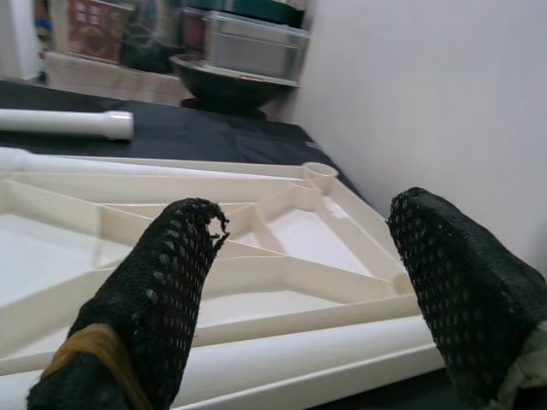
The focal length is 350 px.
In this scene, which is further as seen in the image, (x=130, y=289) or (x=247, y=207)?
(x=247, y=207)

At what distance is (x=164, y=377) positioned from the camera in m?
0.07

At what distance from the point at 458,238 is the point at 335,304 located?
264 mm

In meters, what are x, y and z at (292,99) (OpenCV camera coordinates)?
(0.050, -0.292, 1.001)

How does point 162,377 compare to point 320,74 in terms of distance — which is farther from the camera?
point 320,74

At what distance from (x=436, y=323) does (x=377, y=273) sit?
302 mm

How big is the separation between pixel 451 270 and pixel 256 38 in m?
0.95

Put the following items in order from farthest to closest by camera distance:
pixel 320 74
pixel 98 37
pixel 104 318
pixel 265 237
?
pixel 98 37, pixel 320 74, pixel 265 237, pixel 104 318

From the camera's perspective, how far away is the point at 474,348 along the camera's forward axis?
0.213ft

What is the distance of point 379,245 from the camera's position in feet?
1.31

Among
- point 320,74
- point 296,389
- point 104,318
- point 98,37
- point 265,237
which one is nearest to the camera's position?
point 104,318

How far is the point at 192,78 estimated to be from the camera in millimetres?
963

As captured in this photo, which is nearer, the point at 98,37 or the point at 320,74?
the point at 320,74

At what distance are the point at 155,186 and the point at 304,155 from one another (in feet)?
1.20

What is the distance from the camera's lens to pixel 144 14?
1151 millimetres

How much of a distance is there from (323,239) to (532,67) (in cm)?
27.4

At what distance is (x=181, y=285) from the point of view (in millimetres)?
74

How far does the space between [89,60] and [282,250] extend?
3.845ft

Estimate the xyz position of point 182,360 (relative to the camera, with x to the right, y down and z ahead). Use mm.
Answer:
(-20, 34, 74)

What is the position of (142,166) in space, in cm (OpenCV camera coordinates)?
(-17.0, -4.3, 44.1)

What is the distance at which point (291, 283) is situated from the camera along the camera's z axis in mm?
329

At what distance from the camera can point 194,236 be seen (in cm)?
8.5

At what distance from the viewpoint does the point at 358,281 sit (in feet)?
1.05
